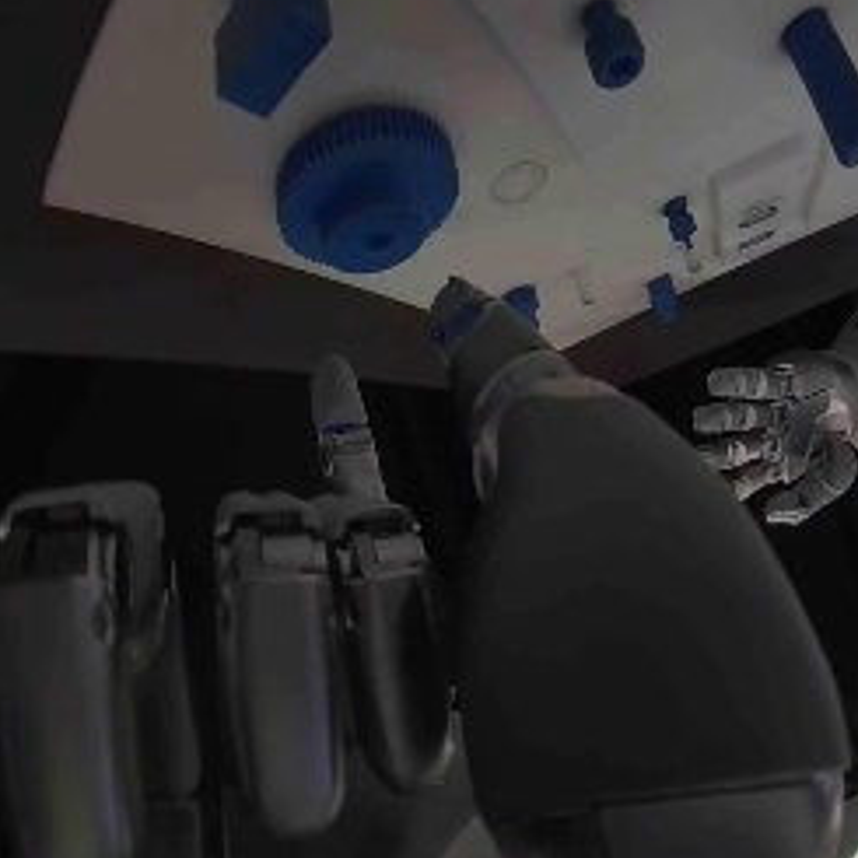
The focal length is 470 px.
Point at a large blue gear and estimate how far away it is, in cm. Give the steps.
Position in the image: (365, 187)
Endpoints: (367, 106), (367, 271)
Span in pixels = 271 - 106 = 165 px
Physical span ≈ 4.6 cm
Depth = focal length × physical span / span in pixels = 470 × 4.6 / 165 = 13.1 cm
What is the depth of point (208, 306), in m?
0.190
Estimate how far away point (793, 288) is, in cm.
45.4
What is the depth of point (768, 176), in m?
0.194
